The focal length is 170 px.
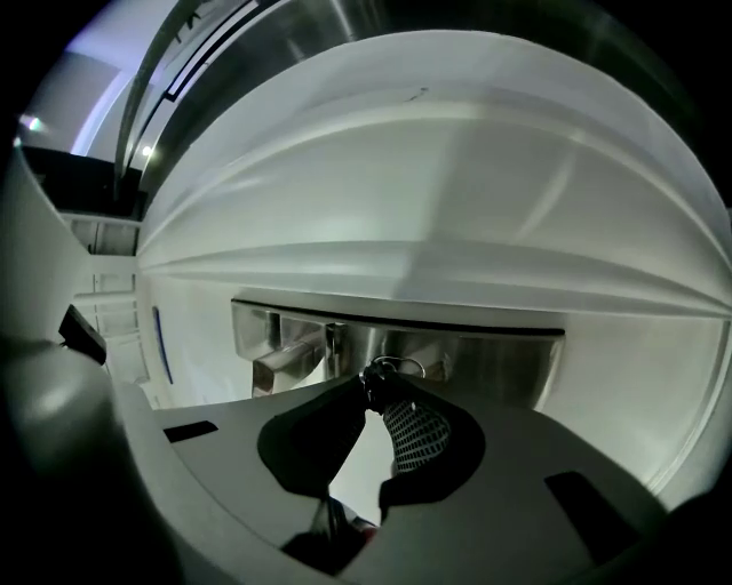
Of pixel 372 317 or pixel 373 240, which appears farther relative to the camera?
pixel 372 317

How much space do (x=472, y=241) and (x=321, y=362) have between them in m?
0.135

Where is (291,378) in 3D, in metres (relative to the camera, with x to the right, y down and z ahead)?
(-0.055, 0.062, 0.108)

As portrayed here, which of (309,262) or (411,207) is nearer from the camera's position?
(411,207)

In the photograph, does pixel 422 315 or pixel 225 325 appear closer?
pixel 422 315

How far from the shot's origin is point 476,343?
3.77 inches

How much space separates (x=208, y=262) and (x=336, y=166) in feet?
0.568

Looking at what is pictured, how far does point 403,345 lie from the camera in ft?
0.366

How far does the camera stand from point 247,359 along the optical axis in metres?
0.183

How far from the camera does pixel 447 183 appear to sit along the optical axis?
69mm

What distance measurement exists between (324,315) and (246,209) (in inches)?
4.07

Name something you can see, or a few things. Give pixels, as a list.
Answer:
- key [380, 381]

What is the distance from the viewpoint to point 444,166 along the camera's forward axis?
0.067 meters

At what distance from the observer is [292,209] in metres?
0.097

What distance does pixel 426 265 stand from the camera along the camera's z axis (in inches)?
3.27

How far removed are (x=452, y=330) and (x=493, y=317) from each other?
0.028m

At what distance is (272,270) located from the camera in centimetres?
11.7

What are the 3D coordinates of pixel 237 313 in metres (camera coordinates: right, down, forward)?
(-0.157, 0.027, 0.177)
